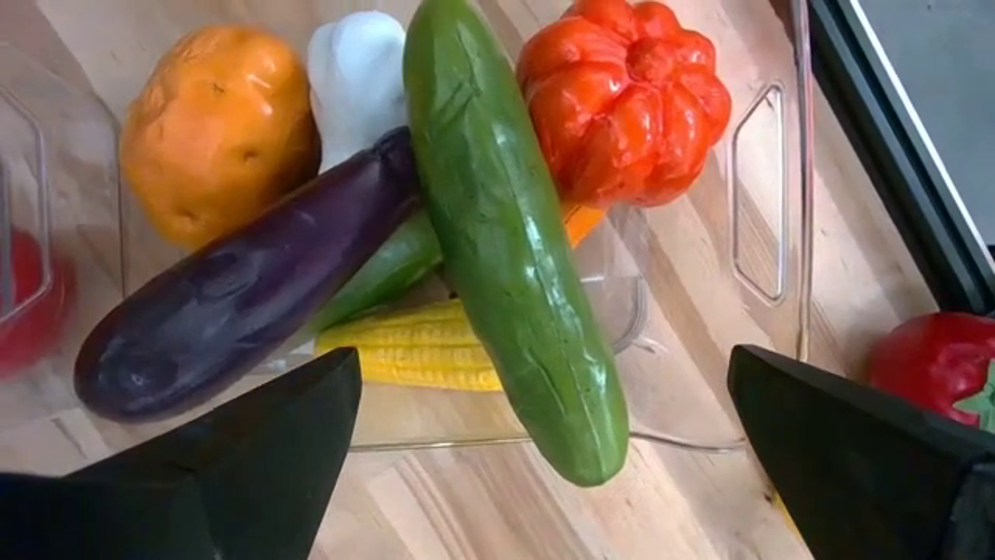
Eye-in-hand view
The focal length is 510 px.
(1) In the picture, is moving to the eggplant from the centre a move away from or towards the left edge?
Solution: Towards
(2) If I tell someone standing where the camera is to look right of the cucumber to find the eggplant, is that correct advice?
Solution: No
(3) With y measured upward from the image's bottom edge, which of the eggplant or the orange pumpkin comes first when sorting by y ascending?
Solution: The eggplant
(4) To crop the cucumber out of the photo while keeping the orange pumpkin, which edge should you trim from: top or bottom?
Solution: Bottom
